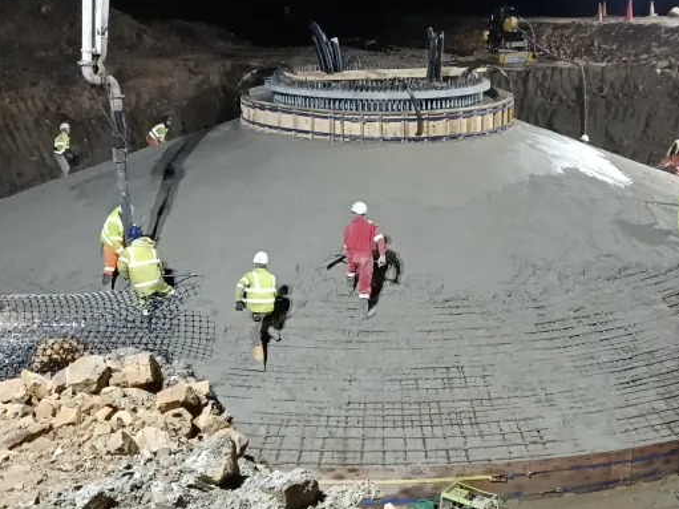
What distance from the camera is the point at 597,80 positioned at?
22.6 m

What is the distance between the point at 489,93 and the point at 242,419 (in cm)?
655

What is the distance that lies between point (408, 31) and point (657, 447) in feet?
83.3

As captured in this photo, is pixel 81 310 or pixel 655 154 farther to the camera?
pixel 655 154

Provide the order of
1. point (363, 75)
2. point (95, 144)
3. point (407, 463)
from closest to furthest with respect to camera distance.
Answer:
1. point (407, 463)
2. point (363, 75)
3. point (95, 144)

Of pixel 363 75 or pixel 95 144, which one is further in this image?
pixel 95 144

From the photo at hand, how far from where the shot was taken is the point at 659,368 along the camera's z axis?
907 centimetres

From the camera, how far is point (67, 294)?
1001 cm

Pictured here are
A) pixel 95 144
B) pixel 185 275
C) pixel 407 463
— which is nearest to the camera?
pixel 407 463

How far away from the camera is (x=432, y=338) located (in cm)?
927

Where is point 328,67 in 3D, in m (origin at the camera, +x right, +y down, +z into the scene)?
(-0.13, -2.54, 12.96)

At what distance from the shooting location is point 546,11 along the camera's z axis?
36204 millimetres

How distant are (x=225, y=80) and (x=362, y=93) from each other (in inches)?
457

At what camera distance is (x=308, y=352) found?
925cm

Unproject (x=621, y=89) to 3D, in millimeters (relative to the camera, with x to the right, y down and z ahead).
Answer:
(6787, -3984, 22271)

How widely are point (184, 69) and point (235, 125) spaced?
9843mm

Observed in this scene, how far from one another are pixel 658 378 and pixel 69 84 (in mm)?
15856

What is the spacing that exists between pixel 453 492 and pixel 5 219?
7.36 meters

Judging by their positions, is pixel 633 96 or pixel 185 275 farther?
pixel 633 96

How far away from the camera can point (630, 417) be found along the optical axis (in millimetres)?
8546

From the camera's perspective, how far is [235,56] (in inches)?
996

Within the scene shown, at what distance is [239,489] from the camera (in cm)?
530

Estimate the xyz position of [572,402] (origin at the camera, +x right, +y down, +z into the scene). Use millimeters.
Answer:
(2177, 1383, 8649)
